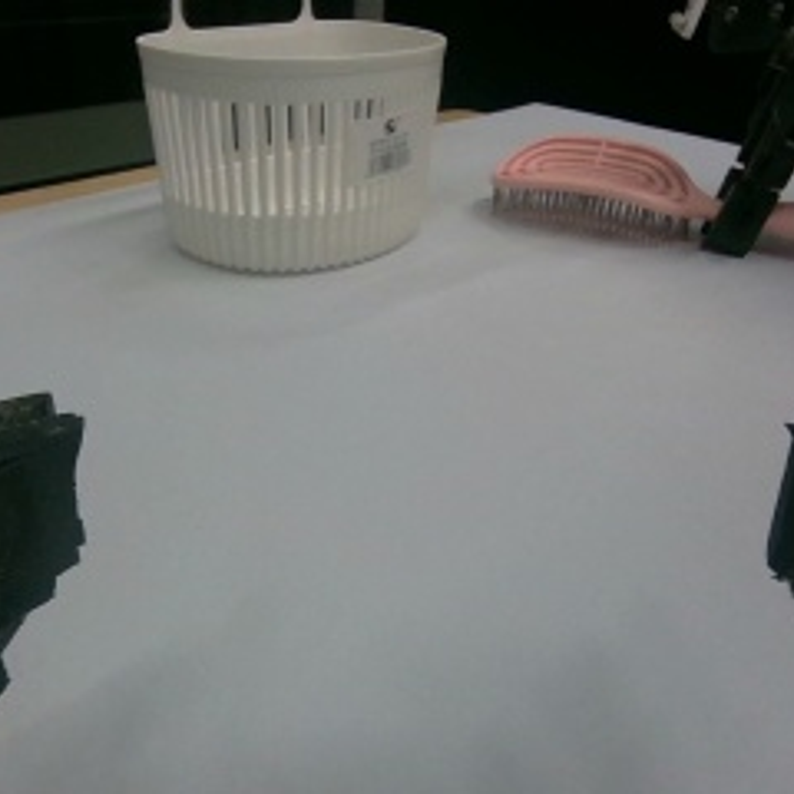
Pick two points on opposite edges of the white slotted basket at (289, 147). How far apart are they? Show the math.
Actual size ≈ 13.8 cm
Edge pixels: (153, 137), (431, 137)
Size in pixels = 431 - 153 = 278 px
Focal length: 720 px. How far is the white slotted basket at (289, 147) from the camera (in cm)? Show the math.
Depth = focal length × actual size / size in pixels = 720 × 13.8 / 278 = 35.7 cm
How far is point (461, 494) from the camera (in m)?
0.228
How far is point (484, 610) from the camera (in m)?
0.190
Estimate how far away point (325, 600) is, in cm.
19.1
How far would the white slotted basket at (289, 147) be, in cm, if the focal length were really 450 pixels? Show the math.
Depth = focal length × actual size / size in pixels = 450 × 13.8 / 278 = 22.3 cm
